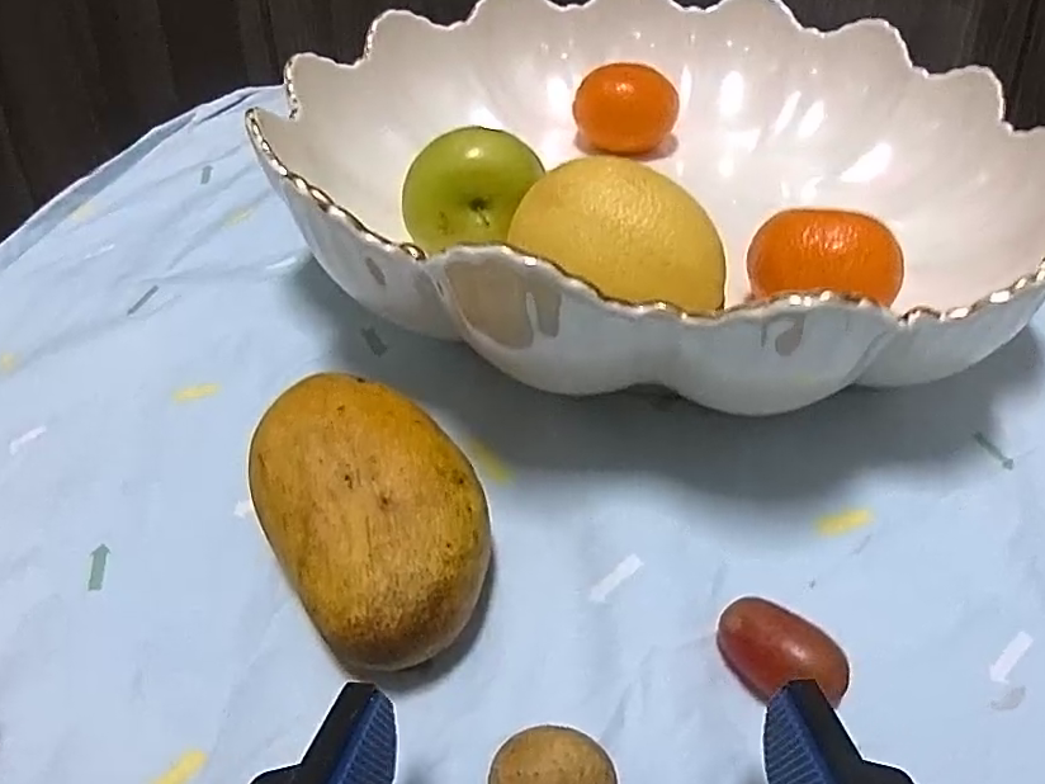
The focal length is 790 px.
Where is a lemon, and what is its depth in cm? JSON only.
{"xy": [613, 221], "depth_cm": 18.9}
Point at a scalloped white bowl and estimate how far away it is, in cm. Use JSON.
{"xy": [789, 112], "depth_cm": 31.4}
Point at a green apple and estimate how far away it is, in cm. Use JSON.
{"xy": [464, 187], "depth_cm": 22.2}
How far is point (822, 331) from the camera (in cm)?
14.5
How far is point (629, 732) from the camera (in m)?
0.151
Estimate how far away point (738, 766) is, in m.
0.146
